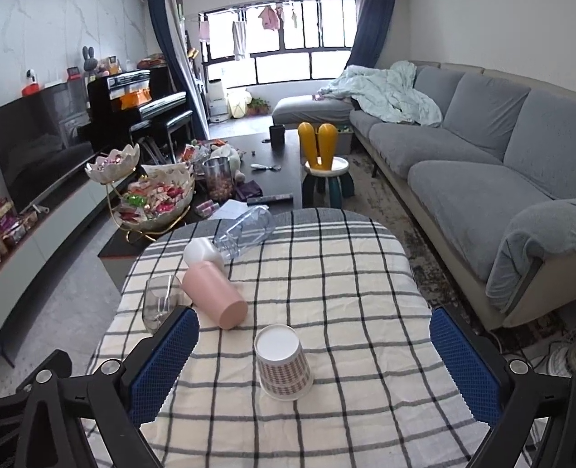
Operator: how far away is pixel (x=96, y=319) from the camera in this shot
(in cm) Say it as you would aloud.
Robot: One hundred six centimetres.
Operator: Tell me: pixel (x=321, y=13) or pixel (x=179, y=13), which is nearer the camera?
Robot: Pixel (x=179, y=13).
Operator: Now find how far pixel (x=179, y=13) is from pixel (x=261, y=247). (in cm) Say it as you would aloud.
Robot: Three hundred sixty-five centimetres.
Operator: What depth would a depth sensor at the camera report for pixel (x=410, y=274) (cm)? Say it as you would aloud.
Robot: Forty-eight centimetres.
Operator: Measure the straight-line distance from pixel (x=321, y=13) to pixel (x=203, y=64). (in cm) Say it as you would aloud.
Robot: Two hundred fourteen centimetres.
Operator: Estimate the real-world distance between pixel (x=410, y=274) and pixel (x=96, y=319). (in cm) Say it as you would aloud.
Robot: One hundred thirty-three centimetres.
